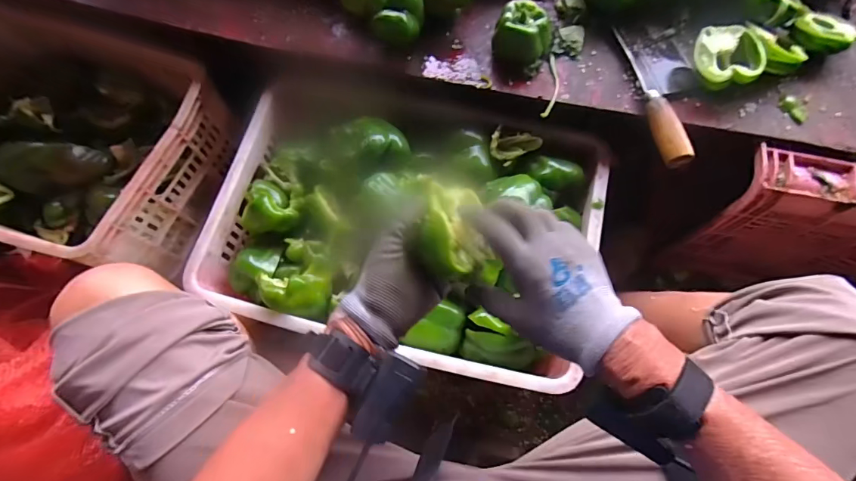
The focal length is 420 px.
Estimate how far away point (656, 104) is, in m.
0.52
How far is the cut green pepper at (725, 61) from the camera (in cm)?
52.7
